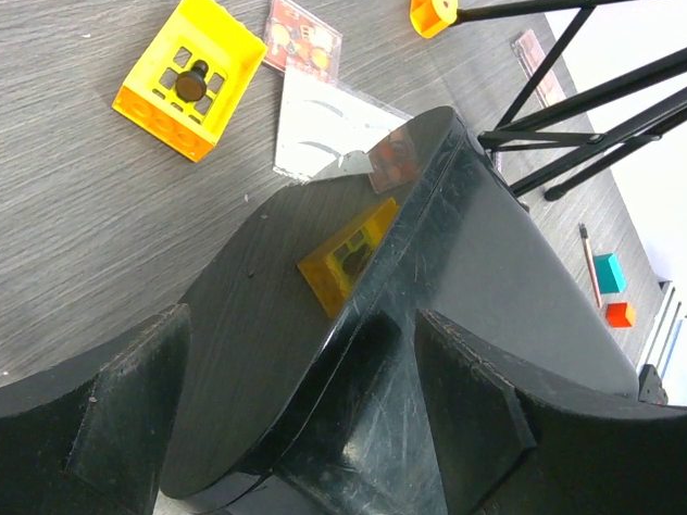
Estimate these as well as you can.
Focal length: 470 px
<question>Say how far the spot at pixel (347, 280) is from the spot at pixel (420, 393). [centimetres]</question>
<answer>4.3</answer>
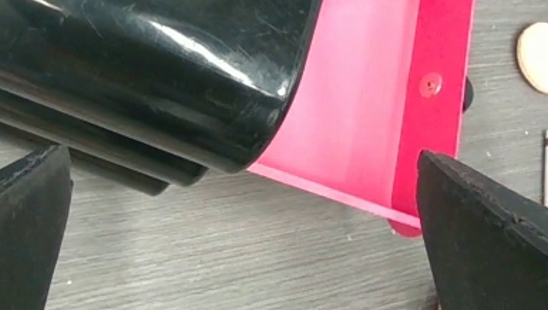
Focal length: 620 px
<question>Say how far the spot at pixel (504, 76) is from the spot at pixel (13, 142). [centimetres]</question>
<answer>36.2</answer>
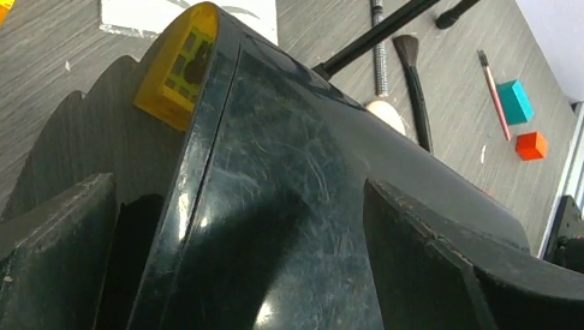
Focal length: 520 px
<question>Say how far the spot at pixel (88, 189) is from the spot at pixel (518, 291). [centimetres]</question>
<answer>9.7</answer>
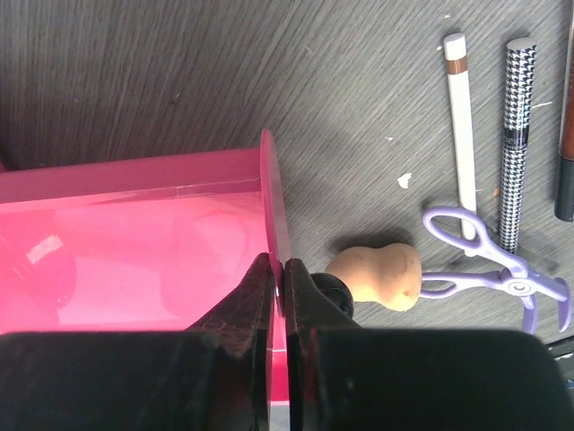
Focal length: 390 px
<question>Say how far the spot at pixel (107, 194) is from the spot at pixel (61, 103). [centimetres]</question>
<answer>8.6</answer>
